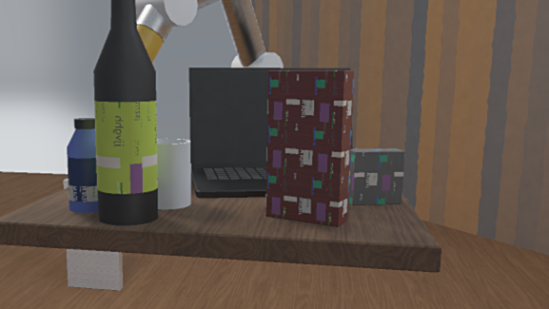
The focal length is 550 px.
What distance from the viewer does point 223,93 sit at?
1.03 metres

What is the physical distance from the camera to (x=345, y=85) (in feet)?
2.15

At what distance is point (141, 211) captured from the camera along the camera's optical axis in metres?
0.66

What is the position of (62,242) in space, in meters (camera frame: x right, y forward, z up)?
(-0.259, 0.646, -0.108)

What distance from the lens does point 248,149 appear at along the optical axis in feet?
3.37

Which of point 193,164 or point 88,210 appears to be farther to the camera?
point 193,164

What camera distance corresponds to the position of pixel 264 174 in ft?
3.12

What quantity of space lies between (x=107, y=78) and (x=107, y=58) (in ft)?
0.08

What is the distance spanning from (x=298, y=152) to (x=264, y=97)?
375 millimetres

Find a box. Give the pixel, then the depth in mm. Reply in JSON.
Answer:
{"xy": [309, 145], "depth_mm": 676}

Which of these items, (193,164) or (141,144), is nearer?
(141,144)

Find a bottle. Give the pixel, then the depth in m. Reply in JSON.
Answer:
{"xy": [126, 116], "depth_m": 0.633}

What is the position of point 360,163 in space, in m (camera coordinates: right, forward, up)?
(0.119, 0.784, -0.012)

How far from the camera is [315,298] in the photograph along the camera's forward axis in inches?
100.77

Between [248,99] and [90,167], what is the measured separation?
0.40 metres

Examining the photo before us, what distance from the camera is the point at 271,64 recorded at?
1252 mm

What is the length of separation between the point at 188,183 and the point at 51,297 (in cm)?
200.5

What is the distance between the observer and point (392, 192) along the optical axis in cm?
80.1

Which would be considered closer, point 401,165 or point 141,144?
point 141,144
